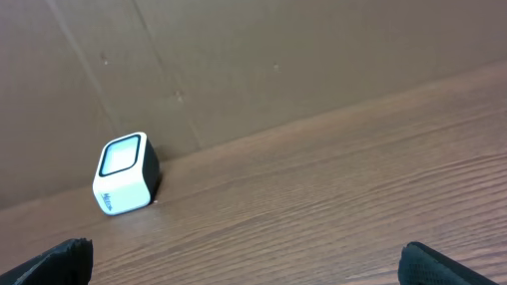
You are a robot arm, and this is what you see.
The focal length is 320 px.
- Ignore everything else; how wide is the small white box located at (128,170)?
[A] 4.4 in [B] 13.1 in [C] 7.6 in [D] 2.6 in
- A
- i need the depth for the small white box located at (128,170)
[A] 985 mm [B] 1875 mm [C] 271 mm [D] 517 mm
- D
